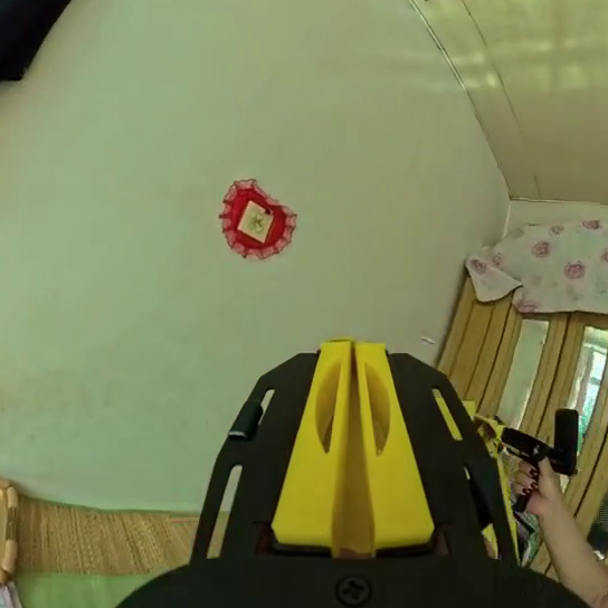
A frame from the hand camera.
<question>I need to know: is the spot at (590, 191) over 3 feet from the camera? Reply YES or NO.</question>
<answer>YES</answer>
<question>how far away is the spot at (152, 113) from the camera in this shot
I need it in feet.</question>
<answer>2.3 feet</answer>
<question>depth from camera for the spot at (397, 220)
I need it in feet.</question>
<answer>4.3 feet</answer>
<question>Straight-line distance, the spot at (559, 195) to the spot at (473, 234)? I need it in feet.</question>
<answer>3.5 feet</answer>
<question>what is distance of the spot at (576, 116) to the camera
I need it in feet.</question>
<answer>4.2 feet</answer>
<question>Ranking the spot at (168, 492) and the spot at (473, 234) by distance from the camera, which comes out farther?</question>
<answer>The spot at (473, 234)</answer>
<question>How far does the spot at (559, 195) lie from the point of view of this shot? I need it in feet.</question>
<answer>6.2 feet</answer>
